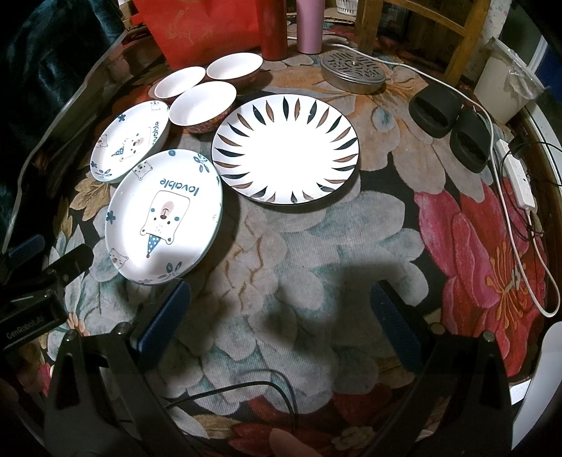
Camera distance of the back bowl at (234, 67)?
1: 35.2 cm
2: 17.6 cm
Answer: 1
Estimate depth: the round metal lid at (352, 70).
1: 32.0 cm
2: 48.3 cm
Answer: 1
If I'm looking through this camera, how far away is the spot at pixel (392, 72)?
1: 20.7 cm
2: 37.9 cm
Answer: 2
